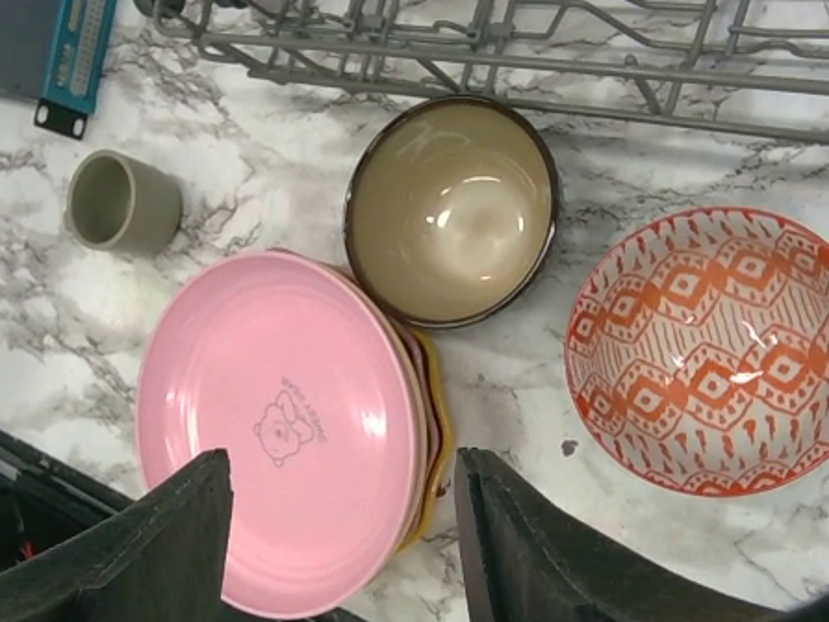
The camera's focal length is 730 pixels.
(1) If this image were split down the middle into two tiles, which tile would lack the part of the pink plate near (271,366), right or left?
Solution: right
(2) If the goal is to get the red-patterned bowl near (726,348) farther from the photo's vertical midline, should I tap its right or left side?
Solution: left
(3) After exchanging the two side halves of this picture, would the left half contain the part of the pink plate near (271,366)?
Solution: no
